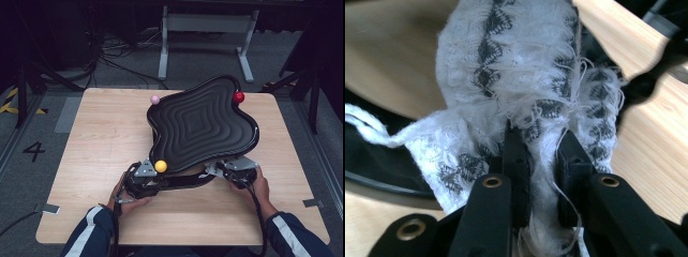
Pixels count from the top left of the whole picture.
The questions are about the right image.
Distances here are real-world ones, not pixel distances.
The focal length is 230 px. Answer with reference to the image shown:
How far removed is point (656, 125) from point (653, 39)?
0.623 ft

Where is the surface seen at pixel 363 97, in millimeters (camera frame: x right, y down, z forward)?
(-84, -17, 128)

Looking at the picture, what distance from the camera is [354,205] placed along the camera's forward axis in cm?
9.7

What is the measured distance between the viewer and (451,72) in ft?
0.355

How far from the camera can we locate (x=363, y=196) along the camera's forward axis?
0.329 feet

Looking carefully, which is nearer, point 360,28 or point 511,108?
point 511,108

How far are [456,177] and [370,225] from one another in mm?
42

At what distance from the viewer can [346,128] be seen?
0.094 meters

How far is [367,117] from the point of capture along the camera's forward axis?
100 millimetres

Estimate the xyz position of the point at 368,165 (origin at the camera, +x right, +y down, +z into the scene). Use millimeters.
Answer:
(-56, 14, 89)

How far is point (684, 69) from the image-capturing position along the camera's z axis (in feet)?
0.984

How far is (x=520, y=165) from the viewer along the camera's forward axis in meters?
0.077

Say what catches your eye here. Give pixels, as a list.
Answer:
- white lace cloth (527, 69)

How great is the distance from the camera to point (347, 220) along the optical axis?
93 millimetres

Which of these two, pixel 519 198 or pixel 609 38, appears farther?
pixel 609 38

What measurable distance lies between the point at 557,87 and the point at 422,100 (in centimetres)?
8.7

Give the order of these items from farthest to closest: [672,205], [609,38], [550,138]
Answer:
[609,38] > [672,205] > [550,138]

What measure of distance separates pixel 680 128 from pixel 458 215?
0.224 metres
